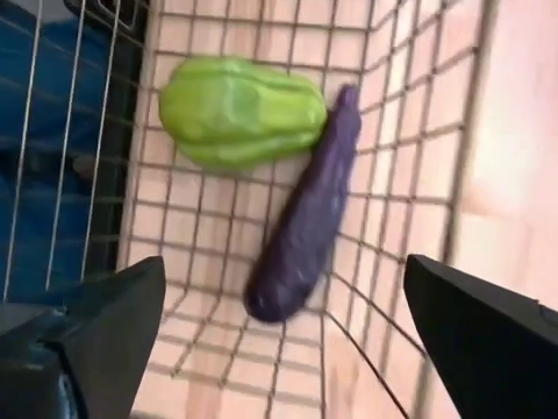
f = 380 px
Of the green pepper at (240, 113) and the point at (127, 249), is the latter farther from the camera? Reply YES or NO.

YES

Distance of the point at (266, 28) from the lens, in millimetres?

approx. 271 millimetres

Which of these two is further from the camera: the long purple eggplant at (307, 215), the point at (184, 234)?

the point at (184, 234)

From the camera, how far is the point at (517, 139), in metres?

approx. 0.258 metres

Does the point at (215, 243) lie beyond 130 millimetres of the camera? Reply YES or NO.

YES

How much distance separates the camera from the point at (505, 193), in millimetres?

approx. 259 millimetres

